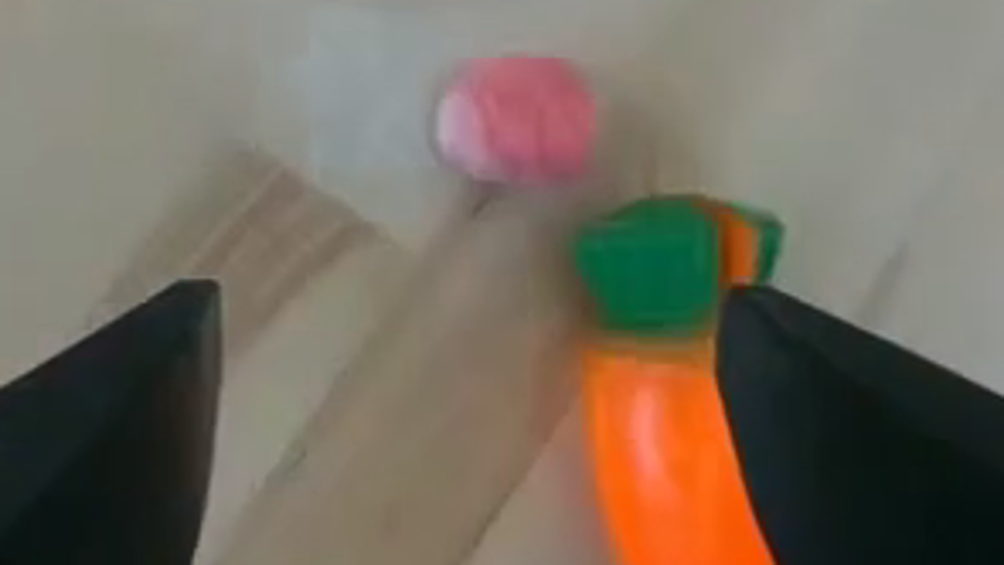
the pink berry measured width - 1.2 in
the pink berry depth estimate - 8.2 in
